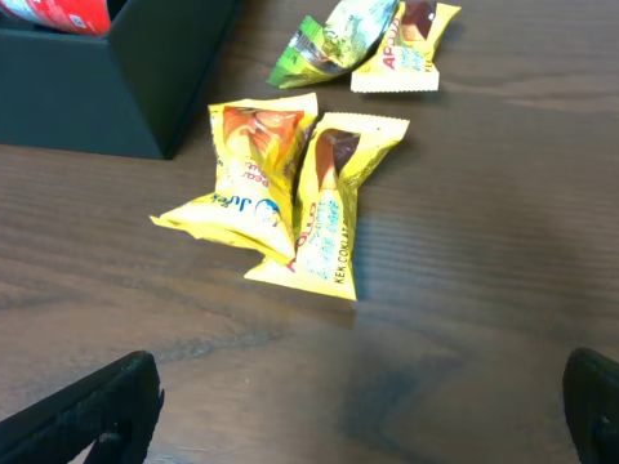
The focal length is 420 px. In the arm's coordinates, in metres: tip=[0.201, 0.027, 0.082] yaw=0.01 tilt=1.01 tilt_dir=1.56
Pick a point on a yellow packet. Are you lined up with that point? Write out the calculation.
Yellow packet: pixel (353, 137)
Spot straight below the gripper: (349, 438)
Gap right in the picture ≈ 0.000 m
Gap up in the picture ≈ 0.140 m
Picture right, in the arm's axes = (cos(yaw), sin(yaw)) = (cos(0.01), sin(0.01)) = (1.000, 0.010)
Picture up, in the arm's axes = (-sin(yaw), cos(yaw)) = (-0.010, 1.000)
Move = gap right · picture right + gap up · picture up = 0.000 · (1.000, 0.010) + 0.140 · (-0.010, 1.000) = (-0.001, 0.140) m
New position = tip + move = (0.201, 0.027) + (-0.001, 0.140) = (0.200, 0.167) m
Length of the move = √((-0.001)² + 0.140²) = 0.140 m
Lined up (within 0.02 m)? 0.140 ≥ 0.02, so no
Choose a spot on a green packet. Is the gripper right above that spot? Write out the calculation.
Green packet: pixel (325, 50)
Spot straight below the gripper: (349, 438)
Gap right in the picture ≈ -0.018 m
Gap up in the picture ≈ 0.210 m
Picture right, in the arm's axes = (cos(yaw), sin(yaw)) = (cos(0.01), sin(0.01)) = (1.000, 0.010)
Picture up, in the arm's axes = (-sin(yaw), cos(yaw)) = (-0.010, 1.000)
Move = gap right · picture right + gap up · picture up = -0.018 · (1.000, 0.010) + 0.210 · (-0.010, 1.000) = (-0.020, 0.210) m
New position = tip + move = (0.201, 0.027) + (-0.020, 0.210) = (0.181, 0.237) m
Length of the move = √((-0.020)² + 0.210²) = 0.211 m
Lined up (within 0.02 m)? 0.211 ≥ 0.02, so no
